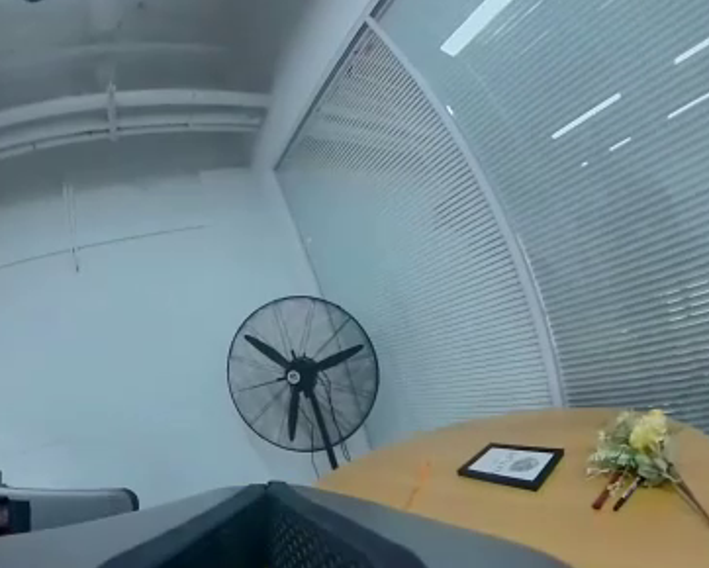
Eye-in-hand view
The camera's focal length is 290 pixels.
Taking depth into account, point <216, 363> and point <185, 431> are 43.2 centimetres apart.
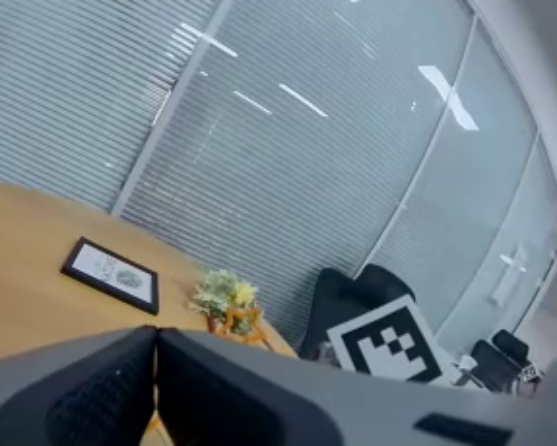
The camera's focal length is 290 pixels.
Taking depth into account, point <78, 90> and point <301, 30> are 79.5 centimetres apart.
